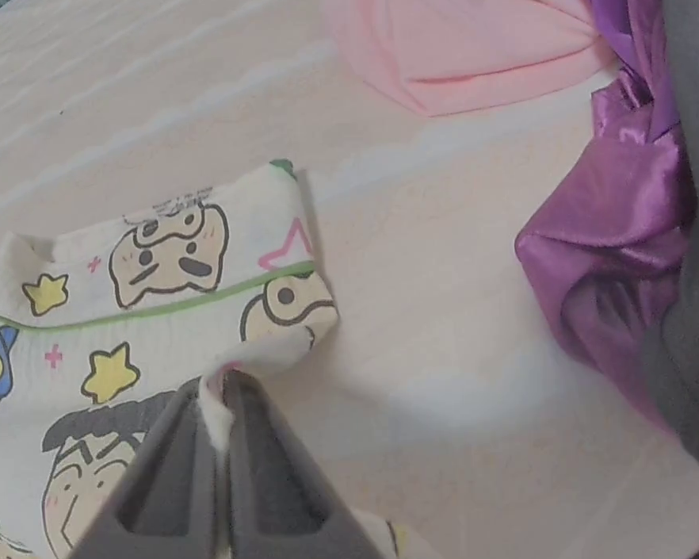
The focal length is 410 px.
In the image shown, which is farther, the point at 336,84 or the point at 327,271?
the point at 336,84

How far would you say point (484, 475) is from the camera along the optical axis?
9.7 centimetres

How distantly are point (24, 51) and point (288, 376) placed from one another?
496 millimetres

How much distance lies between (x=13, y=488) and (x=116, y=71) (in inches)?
9.77

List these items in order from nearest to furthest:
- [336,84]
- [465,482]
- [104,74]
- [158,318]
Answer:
[465,482] → [158,318] → [336,84] → [104,74]

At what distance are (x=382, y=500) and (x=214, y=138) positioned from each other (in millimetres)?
145

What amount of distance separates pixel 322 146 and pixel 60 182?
5.84 inches

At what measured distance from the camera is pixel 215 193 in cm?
13.9

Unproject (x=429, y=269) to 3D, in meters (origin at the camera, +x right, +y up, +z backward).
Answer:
(0.022, 0.002, -0.120)

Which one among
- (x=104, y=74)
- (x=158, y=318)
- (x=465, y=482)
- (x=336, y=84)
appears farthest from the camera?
(x=104, y=74)

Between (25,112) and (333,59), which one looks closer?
(333,59)

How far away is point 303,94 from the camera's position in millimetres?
162

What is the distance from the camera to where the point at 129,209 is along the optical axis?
0.516ft

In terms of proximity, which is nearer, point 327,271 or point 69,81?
point 327,271

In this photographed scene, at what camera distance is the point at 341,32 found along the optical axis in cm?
15.7

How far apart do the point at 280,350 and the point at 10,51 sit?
56.3 centimetres

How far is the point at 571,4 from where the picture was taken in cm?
12.0

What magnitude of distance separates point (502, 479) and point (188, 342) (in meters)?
0.089

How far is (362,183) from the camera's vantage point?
0.448 feet

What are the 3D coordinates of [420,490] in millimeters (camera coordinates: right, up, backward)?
(18, -49, -98)

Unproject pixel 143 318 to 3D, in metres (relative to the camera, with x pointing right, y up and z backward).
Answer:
(-0.065, -0.015, -0.124)

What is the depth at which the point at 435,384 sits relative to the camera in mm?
108

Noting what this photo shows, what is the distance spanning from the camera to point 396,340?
114 millimetres
